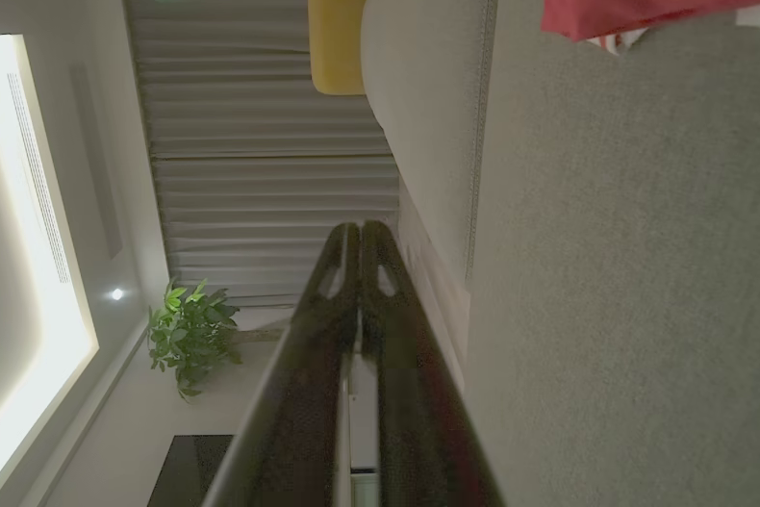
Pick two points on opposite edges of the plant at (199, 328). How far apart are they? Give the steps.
True size ≈ 74.8 cm
Edge pixels: (152, 365), (231, 305)
Size in pixels = √((231 − 152)² + (365 − 305)²) = 99 px
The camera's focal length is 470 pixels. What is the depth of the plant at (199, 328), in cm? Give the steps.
Distance = focal length × true size / size in pixels = 470 × 74.8 / 99 = 355.1 cm
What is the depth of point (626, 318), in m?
0.193
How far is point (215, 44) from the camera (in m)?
3.502
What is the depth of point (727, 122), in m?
0.144
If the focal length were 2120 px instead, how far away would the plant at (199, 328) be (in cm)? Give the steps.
Distance = focal length × true size / size in pixels = 2120 × 74.8 / 99 = 1601.8 cm
